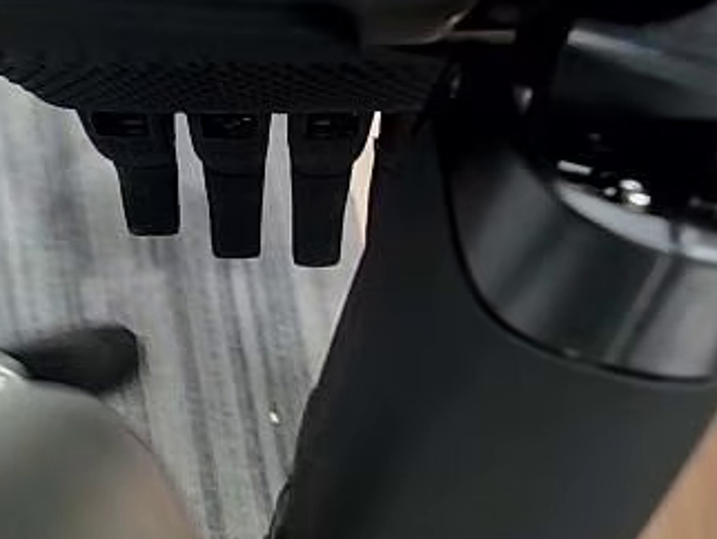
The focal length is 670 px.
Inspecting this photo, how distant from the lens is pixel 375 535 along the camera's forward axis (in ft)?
0.272

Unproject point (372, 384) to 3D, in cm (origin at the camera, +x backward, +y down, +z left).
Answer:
(-7.6, 1.2, -0.1)

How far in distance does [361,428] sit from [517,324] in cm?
2.5

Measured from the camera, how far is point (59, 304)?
1.940ft

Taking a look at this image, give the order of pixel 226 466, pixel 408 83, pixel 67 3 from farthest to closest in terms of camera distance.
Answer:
pixel 226 466 → pixel 408 83 → pixel 67 3

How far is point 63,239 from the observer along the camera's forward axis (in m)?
0.599

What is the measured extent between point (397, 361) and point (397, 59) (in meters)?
0.033

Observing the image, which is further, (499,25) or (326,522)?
(326,522)

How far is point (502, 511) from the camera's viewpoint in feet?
0.246

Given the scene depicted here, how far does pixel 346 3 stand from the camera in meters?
0.059

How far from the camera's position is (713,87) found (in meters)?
0.060

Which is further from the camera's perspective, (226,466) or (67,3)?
(226,466)

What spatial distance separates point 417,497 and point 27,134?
2.052 ft

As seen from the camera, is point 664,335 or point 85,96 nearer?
point 664,335

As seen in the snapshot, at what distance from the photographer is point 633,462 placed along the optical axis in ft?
0.228

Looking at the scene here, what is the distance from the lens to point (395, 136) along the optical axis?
0.082 metres

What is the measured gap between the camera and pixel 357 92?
0.270 feet

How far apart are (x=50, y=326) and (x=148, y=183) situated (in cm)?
50.6

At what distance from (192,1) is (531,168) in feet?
0.108

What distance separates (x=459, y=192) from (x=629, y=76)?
0.055 ft

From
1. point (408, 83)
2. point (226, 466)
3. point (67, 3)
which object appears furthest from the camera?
point (226, 466)

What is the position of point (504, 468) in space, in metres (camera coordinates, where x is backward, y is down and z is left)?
(-0.072, 0.020, -0.014)

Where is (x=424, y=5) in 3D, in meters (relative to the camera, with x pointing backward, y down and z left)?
(-0.061, -0.024, -0.006)
